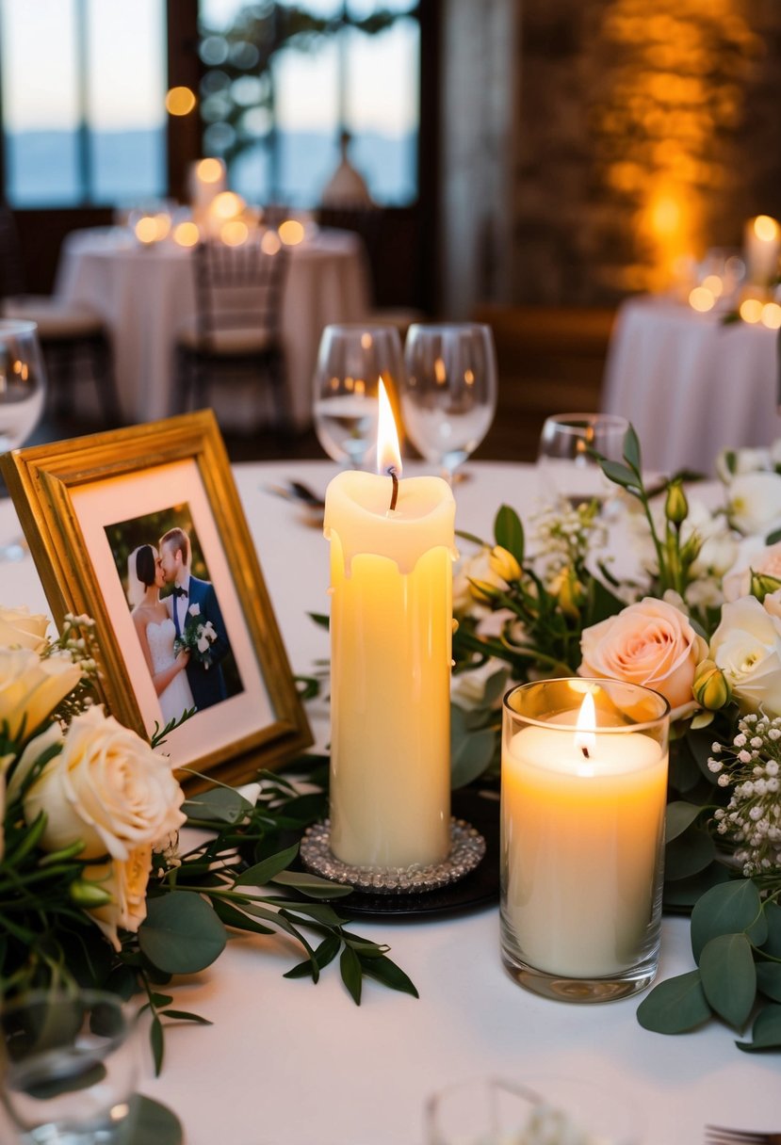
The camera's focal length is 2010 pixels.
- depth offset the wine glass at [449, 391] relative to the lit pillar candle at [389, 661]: 642 millimeters
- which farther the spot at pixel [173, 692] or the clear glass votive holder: The spot at pixel [173, 692]
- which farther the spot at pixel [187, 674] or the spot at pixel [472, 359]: The spot at pixel [472, 359]
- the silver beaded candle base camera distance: 1012 millimeters
